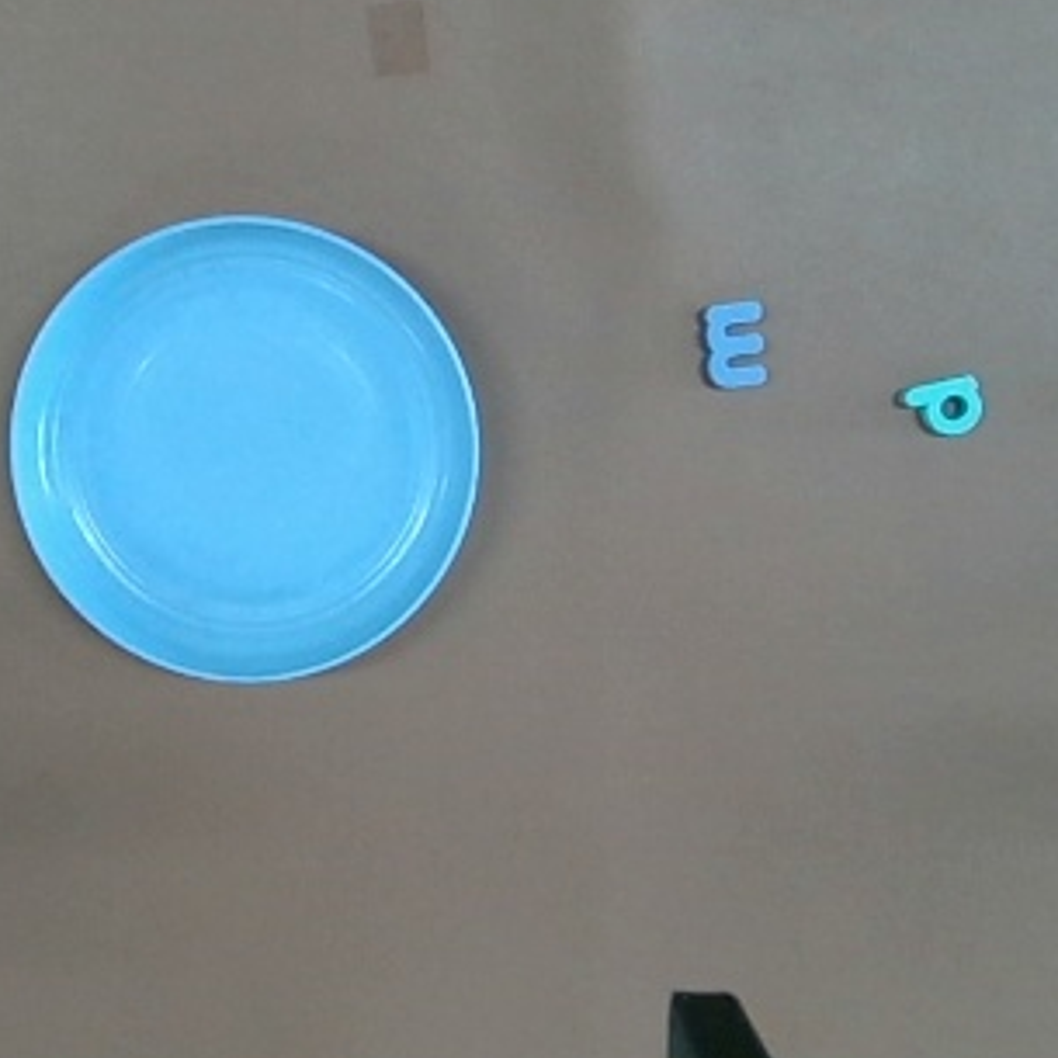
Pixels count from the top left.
Input: Do you know how wide the blue plate is? Tell me briefly.
Output: 199 mm wide.
Input: Depth to the blue plate, please. Answer in a sentence.
Output: It's roughly 587 mm from the lens.
